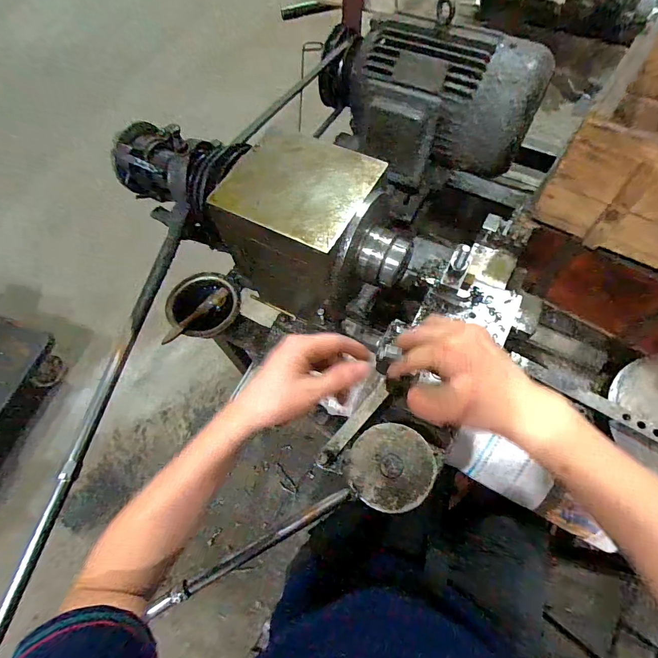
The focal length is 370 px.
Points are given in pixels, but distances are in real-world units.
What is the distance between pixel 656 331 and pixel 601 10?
803 millimetres

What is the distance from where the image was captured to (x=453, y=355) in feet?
0.875

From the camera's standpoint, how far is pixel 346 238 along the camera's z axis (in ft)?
1.405

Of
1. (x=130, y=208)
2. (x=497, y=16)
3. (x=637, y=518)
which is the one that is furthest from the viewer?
(x=497, y=16)

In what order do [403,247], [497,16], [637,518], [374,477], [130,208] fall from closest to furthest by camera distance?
[637,518] < [374,477] < [403,247] < [130,208] < [497,16]

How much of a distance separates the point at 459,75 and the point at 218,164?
0.393m

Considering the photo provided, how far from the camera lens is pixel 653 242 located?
0.482 metres

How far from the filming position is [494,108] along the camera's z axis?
56.0cm

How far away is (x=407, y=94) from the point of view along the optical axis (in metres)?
0.577

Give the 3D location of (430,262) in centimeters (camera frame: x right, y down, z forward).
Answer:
(16.0, -10.2, 57.4)

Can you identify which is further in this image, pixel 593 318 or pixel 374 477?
pixel 593 318

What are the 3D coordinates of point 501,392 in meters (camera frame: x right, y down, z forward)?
(0.125, 0.046, 0.260)

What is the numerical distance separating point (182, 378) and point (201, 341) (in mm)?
170

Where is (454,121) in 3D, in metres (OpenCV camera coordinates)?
(0.197, -0.323, 0.592)

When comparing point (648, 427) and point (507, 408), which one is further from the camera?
point (648, 427)

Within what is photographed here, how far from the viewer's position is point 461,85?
586 mm

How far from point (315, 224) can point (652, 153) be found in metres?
0.382

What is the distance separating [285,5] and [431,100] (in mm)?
556

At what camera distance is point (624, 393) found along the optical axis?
0.464 metres

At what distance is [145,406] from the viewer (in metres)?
1.482

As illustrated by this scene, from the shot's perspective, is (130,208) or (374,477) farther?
(130,208)

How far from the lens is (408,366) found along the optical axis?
0.996 ft

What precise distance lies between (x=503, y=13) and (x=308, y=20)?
553 mm
